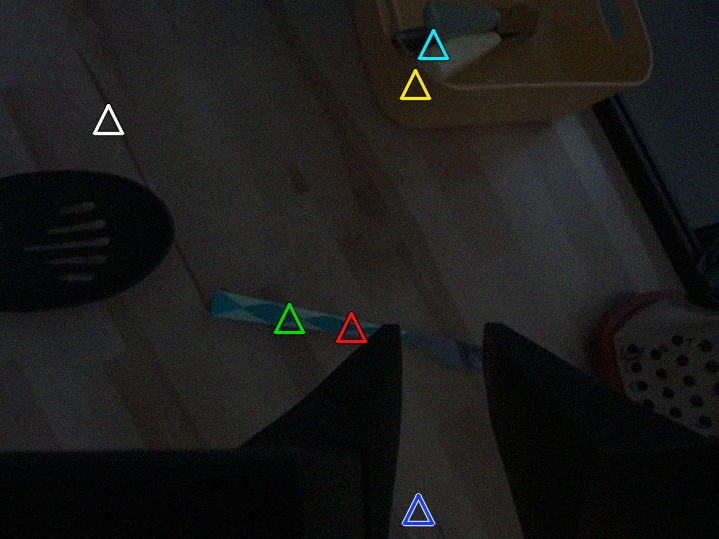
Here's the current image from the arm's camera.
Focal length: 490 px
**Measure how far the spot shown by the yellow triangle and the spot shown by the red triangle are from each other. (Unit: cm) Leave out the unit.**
15.2

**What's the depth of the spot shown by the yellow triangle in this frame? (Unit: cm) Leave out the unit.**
29.1

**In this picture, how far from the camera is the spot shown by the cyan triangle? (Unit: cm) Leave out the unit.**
26.0

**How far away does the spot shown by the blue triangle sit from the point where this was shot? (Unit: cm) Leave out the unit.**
29.5

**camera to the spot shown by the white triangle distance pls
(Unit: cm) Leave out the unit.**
28.8

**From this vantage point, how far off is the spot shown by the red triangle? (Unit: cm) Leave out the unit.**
29.8

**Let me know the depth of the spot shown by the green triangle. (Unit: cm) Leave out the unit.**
28.6

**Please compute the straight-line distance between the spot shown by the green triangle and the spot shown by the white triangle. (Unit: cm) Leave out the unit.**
15.2

